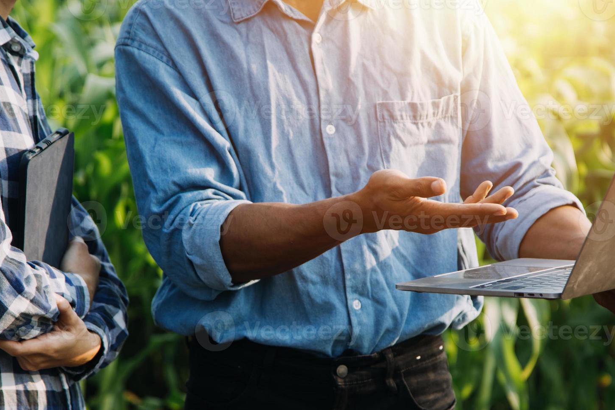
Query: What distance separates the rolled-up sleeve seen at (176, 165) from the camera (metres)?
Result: 1.28 m
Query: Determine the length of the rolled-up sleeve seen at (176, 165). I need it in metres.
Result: 0.34 m
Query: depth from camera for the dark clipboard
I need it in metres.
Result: 1.31 m
